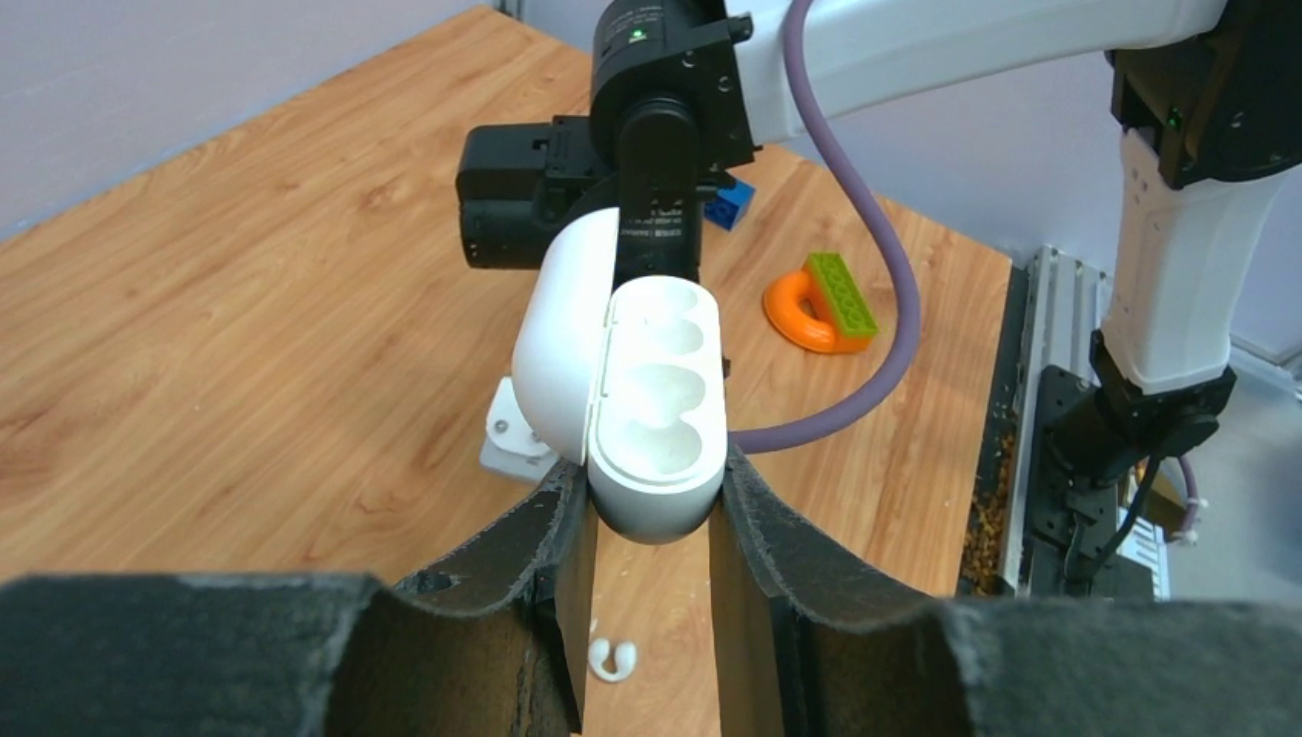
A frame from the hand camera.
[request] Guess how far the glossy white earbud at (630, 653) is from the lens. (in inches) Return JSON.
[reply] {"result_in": 15.1}
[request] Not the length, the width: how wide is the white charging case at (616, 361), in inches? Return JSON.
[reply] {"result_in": 1.4}
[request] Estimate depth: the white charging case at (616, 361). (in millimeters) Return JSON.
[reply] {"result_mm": 120}
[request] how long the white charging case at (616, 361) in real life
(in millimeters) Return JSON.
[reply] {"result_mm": 62}
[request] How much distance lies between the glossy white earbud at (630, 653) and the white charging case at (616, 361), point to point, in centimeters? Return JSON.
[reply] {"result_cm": 31.0}
